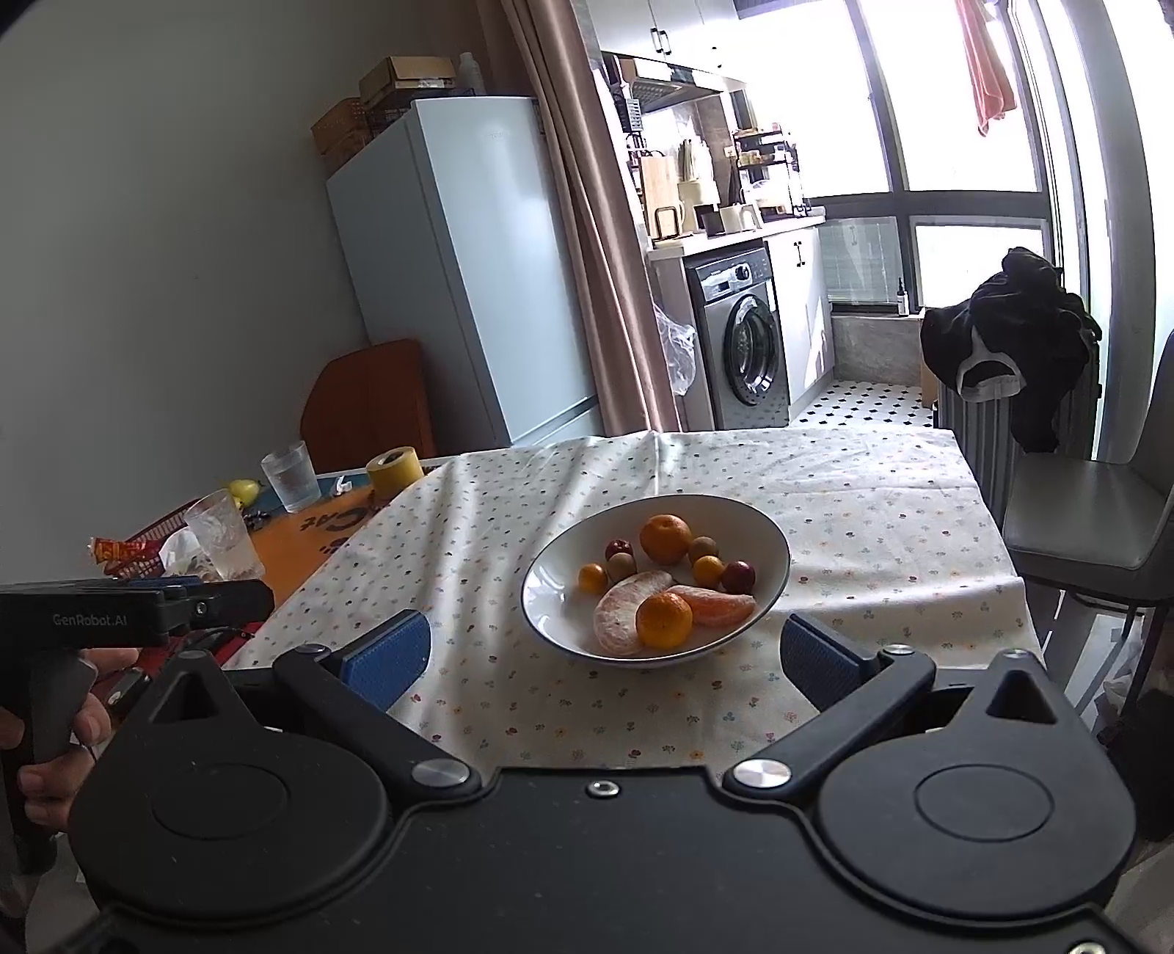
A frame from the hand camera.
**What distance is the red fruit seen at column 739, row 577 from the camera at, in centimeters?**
39.7 cm

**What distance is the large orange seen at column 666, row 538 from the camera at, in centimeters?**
44.8 cm

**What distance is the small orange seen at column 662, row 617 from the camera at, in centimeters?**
35.8 cm

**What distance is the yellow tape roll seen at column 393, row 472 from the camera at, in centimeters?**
75.0 cm

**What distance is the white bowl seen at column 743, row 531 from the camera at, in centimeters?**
44.1 cm

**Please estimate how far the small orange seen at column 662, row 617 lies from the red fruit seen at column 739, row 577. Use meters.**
0.076 m

